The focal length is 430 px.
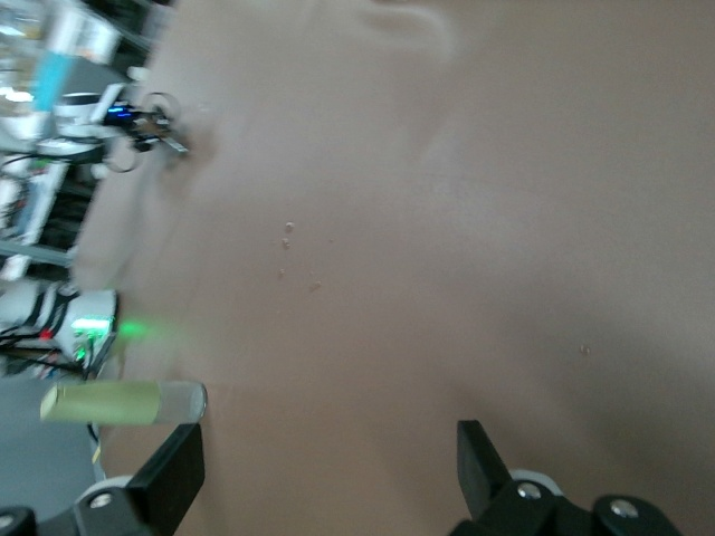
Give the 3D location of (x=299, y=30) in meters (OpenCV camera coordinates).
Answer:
(-0.118, -0.467, 0.839)

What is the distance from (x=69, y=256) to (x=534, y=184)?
5.964 feet

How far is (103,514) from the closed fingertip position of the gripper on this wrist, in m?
0.082

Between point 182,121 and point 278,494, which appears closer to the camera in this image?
point 278,494

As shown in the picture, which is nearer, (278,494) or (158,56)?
(278,494)

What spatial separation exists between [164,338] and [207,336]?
188mm

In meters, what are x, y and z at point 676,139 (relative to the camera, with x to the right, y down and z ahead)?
(0.265, -0.110, 0.358)

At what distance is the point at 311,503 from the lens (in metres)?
0.544

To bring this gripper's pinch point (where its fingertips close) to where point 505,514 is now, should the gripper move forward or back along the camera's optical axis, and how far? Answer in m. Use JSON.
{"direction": "back", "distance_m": 0.068}

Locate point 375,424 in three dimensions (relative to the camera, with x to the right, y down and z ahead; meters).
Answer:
(0.018, 0.181, 0.503)

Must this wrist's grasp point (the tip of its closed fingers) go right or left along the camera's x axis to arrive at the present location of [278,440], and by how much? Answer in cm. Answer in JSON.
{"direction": "left", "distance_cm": 10.5}

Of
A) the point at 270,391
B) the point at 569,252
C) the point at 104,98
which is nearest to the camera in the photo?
the point at 569,252

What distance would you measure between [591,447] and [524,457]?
0.192 ft

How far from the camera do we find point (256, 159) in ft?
2.769

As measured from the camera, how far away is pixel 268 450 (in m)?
0.622

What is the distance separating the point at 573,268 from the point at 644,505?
33.1 cm

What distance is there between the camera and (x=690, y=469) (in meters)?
0.306

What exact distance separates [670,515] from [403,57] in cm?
58.9

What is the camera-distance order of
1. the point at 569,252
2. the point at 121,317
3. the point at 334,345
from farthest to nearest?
1. the point at 121,317
2. the point at 334,345
3. the point at 569,252

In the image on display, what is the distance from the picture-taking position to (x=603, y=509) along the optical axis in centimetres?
9.8

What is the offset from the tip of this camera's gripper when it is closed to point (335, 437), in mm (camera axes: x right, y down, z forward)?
(-20, 151, 379)

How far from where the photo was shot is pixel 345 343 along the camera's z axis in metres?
0.568

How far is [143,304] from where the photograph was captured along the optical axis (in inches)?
42.13

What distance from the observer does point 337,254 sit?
61.8 centimetres

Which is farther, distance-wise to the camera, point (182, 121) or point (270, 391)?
point (182, 121)

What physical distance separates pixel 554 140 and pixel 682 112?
10.4 cm

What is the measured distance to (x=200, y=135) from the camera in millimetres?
1065
